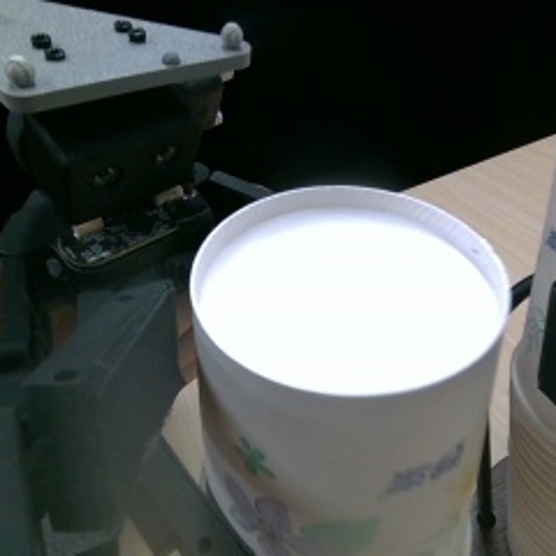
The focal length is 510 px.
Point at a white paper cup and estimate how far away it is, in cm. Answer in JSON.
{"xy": [350, 286], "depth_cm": 7.1}
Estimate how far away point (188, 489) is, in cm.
9.2
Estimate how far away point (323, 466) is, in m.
0.062
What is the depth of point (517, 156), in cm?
54.5
